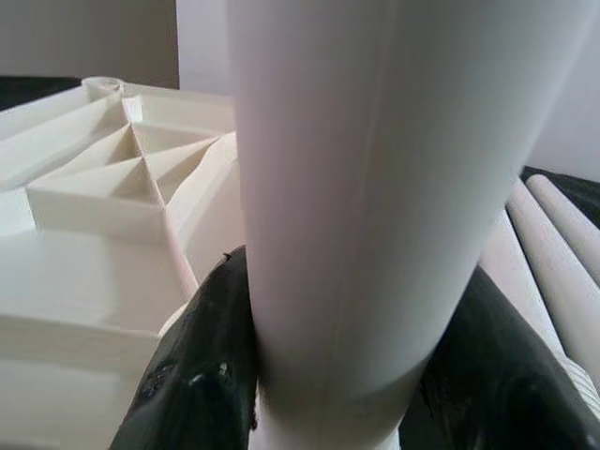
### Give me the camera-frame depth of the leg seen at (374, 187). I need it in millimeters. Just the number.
52

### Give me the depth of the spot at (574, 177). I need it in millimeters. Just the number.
484

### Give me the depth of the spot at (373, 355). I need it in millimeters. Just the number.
58

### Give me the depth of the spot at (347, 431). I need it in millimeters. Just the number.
71

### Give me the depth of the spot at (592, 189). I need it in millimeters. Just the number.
472

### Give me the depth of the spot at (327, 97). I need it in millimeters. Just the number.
48

